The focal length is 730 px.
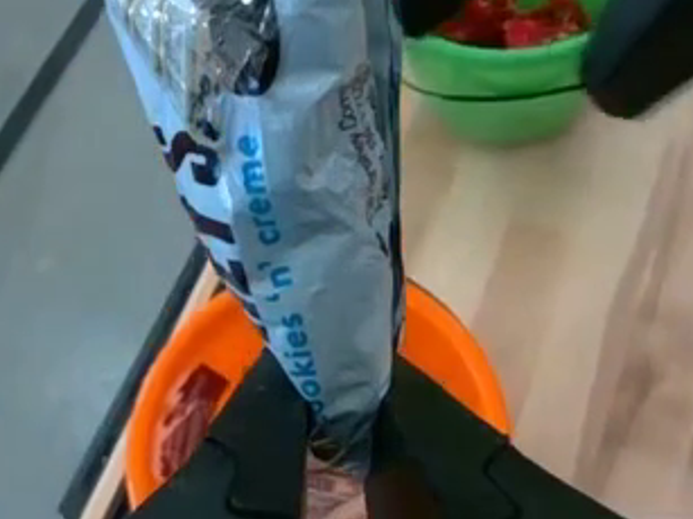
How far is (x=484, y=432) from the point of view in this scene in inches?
3.16

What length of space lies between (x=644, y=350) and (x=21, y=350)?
1303 millimetres

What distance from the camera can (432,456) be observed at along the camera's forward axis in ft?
0.24

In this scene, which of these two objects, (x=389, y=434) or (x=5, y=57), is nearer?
(x=389, y=434)

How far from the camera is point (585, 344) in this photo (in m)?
0.45

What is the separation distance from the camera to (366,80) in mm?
73

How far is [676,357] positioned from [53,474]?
47.37 inches

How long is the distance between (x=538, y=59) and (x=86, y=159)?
1.40 meters

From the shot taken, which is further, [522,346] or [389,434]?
[522,346]

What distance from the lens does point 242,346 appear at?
37.4 cm

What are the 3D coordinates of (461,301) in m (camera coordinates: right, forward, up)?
(0.070, 0.469, -0.026)

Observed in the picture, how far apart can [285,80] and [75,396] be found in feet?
4.71

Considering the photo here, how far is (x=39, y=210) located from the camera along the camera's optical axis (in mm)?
1560

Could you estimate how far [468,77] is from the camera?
40.5 cm

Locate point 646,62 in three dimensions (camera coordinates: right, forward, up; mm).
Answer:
(29, 73, 19)

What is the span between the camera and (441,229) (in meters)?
0.49

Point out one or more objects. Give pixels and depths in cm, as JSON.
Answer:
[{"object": "candy packet", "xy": [274, 181], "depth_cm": 7.3}]
